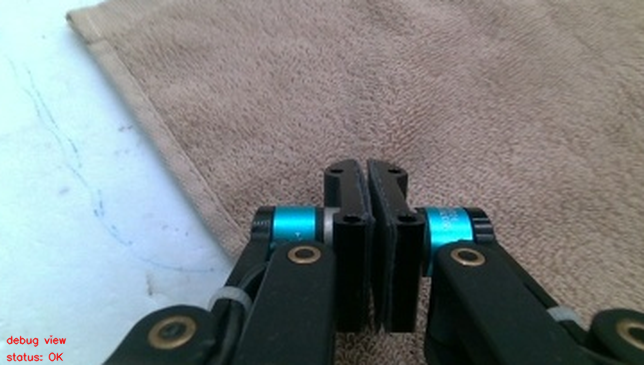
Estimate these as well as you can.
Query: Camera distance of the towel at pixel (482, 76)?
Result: approx. 14.2 cm
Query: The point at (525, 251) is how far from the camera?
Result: approx. 9.7 cm
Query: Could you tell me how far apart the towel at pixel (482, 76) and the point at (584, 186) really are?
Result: approx. 5.5 cm
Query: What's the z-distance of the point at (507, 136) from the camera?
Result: approx. 12.0 cm
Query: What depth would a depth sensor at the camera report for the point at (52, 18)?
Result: approx. 14.7 cm
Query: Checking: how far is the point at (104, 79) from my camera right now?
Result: approx. 13.5 cm
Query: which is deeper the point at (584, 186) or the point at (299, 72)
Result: the point at (299, 72)
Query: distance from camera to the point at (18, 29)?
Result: approx. 14.4 cm
